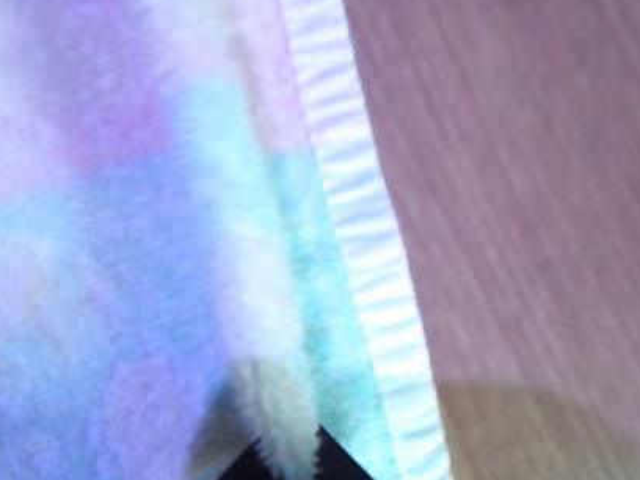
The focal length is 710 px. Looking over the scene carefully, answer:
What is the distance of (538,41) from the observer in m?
0.167

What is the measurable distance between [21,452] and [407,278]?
0.282 feet

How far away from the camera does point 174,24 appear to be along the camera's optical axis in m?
0.149

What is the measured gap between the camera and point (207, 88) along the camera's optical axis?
0.486ft

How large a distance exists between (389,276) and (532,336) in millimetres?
34

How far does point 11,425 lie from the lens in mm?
134

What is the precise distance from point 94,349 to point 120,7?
0.070 metres

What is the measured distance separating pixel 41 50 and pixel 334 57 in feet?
0.198

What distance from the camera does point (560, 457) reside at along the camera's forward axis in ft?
0.500

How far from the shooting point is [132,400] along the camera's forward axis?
13.9 cm

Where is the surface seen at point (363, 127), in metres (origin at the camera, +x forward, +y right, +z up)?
(0.156, 0.009, 0.024)

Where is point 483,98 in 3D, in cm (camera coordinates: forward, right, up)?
(16.3, 3.6, 3.1)

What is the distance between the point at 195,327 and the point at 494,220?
0.227ft

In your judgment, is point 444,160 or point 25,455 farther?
point 444,160

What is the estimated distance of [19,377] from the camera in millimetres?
135

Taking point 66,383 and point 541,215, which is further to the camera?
point 541,215

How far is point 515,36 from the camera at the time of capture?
0.166m

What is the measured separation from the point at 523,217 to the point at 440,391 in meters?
0.043

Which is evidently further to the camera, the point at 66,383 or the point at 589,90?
the point at 589,90

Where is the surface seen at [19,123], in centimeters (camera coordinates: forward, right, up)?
(14.2, -6.0, 2.3)

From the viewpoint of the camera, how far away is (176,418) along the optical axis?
139mm
